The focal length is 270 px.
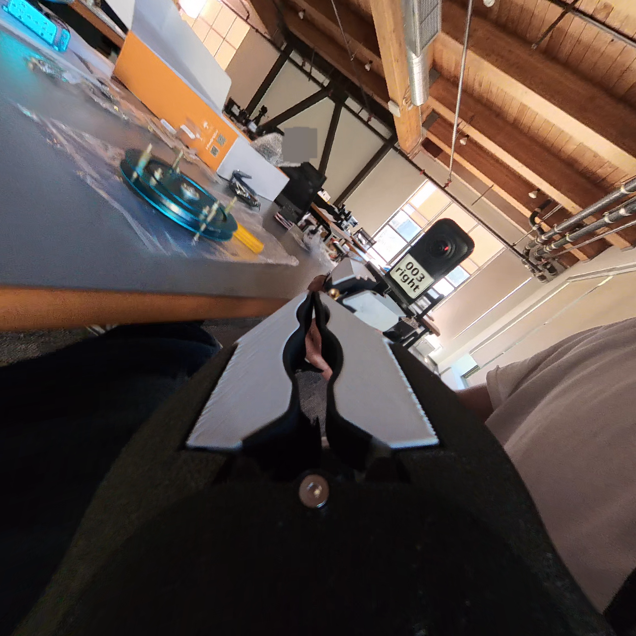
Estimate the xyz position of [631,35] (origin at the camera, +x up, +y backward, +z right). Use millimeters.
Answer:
(2277, -2154, 2531)

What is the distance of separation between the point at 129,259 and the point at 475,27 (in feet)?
15.131

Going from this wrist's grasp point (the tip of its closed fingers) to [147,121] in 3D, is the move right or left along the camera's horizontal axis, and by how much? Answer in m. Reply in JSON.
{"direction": "left", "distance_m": 0.270}

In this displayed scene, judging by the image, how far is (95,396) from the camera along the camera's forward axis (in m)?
0.130

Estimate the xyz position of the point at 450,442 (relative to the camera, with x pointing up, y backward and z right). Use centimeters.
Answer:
(-3.0, -6.4, 3.2)

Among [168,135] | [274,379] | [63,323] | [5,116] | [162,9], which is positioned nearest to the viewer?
[274,379]

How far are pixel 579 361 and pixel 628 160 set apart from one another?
3988mm

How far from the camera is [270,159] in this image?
73.5 cm

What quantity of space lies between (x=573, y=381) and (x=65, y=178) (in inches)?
18.76

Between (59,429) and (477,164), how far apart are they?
6.188 metres

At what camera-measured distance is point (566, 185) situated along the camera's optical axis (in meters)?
3.641

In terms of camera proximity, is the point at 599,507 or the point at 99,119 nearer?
the point at 599,507

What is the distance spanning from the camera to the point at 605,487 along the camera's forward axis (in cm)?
18.1

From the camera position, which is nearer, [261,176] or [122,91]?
[122,91]

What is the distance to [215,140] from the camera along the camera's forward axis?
0.528 meters

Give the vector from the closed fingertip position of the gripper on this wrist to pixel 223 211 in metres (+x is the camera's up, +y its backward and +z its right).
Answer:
(0.114, -0.171, -0.115)

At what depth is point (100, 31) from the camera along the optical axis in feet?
3.238

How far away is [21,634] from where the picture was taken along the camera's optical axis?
3.9cm

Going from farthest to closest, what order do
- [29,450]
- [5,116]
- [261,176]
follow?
[261,176] → [5,116] → [29,450]

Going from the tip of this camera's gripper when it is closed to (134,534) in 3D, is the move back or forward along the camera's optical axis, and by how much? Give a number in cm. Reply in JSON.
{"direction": "back", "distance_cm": 10.7}

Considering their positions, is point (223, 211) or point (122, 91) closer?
point (223, 211)

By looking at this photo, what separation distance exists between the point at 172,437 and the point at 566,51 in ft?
14.605

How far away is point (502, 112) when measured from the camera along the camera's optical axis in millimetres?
3846

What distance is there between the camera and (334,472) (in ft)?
0.854

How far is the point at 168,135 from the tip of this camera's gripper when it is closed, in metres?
0.521

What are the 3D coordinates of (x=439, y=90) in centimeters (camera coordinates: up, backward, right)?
(353.3, -413.9, 188.8)
